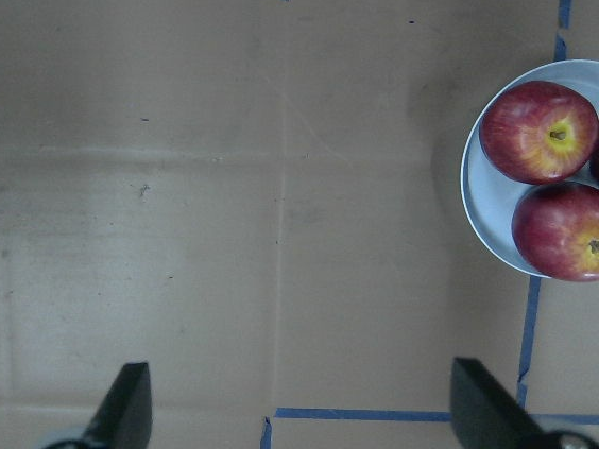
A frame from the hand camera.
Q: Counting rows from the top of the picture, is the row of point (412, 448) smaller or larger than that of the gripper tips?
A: Larger.
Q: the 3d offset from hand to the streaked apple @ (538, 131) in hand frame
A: Right: 18.7 cm, up: 8.4 cm, forward: 20.7 cm.
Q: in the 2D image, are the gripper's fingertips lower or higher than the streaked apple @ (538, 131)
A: Lower.
